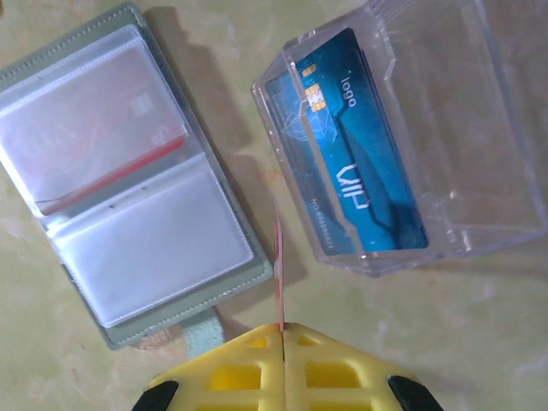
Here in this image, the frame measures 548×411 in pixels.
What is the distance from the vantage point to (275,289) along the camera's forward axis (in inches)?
7.61

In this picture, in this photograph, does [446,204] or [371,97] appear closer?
[371,97]

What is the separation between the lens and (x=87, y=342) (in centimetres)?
20.0

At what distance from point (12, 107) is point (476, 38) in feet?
0.791

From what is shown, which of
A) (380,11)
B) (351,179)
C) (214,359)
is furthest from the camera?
(351,179)

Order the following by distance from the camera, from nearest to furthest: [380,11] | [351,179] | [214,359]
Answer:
[214,359] → [380,11] → [351,179]

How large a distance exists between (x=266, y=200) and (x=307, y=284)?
0.053 meters

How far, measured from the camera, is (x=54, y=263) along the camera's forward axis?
0.635 feet

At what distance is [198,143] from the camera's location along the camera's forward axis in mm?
177

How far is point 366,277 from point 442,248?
0.208ft

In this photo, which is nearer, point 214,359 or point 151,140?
point 214,359

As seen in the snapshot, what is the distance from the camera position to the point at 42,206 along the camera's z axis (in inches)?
7.06

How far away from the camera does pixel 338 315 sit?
7.69 inches

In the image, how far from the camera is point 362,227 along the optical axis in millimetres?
159

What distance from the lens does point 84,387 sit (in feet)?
0.667

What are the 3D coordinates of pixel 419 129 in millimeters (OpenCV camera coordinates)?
(78, -41, 181)

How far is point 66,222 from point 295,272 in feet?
0.415

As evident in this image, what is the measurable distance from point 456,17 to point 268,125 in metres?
0.112

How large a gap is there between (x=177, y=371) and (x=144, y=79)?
0.488ft

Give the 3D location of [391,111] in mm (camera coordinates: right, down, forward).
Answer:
(45, -36, 131)

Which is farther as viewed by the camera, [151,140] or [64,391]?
[64,391]

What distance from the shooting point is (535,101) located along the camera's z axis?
179mm

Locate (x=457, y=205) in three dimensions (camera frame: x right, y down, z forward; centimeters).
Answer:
(10.1, 0.0, 18.6)
